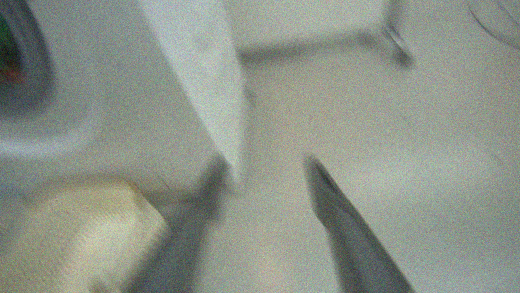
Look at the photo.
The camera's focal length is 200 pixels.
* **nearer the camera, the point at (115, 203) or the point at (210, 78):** The point at (210, 78)
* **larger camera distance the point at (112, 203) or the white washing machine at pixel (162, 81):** The point at (112, 203)
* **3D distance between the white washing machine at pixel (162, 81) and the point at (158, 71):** 11mm
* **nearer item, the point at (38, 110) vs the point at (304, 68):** The point at (38, 110)
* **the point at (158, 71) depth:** 203mm
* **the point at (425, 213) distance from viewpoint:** 322mm
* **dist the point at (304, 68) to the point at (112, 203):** 660mm
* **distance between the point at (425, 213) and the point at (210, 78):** 407mm
